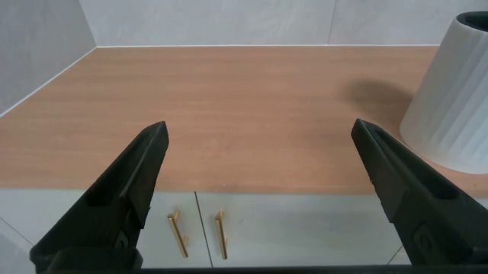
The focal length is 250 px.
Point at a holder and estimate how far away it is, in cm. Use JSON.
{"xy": [450, 91], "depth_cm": 34.9}
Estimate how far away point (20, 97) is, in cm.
57.6
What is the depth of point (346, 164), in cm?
39.7
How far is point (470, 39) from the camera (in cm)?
31.5
